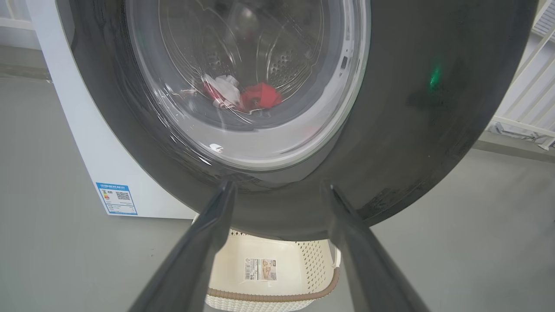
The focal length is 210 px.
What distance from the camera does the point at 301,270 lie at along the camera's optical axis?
518 mm

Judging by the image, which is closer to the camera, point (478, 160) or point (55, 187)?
point (55, 187)

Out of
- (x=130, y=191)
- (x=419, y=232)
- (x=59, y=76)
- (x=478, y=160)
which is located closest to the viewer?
(x=59, y=76)

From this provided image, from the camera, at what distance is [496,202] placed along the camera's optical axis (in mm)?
899

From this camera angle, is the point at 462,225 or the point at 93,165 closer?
the point at 93,165

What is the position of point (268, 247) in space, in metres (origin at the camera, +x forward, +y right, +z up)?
(0.554, -0.022, -0.252)

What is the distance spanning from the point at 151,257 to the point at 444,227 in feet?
3.047

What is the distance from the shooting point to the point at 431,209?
0.807m

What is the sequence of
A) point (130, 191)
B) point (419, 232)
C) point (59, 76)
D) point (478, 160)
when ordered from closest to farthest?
point (59, 76)
point (130, 191)
point (419, 232)
point (478, 160)

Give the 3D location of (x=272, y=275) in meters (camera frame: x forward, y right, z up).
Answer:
(0.498, -0.011, -0.293)

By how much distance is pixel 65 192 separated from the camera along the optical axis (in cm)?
56.5

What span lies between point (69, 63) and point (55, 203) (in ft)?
1.464

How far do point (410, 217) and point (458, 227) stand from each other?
189 millimetres

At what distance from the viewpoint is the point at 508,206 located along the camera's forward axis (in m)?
0.893

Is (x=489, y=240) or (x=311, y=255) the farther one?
(x=489, y=240)

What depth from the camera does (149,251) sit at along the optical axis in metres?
0.491

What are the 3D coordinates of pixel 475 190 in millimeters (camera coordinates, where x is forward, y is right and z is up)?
(948, 923, -175)

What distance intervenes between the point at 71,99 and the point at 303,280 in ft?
1.928

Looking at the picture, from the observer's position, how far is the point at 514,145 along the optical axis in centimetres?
129.2

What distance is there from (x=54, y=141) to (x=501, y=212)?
1754mm

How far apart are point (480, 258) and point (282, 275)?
66.5 centimetres

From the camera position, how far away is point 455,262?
2.062ft

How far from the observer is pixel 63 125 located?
75.8cm
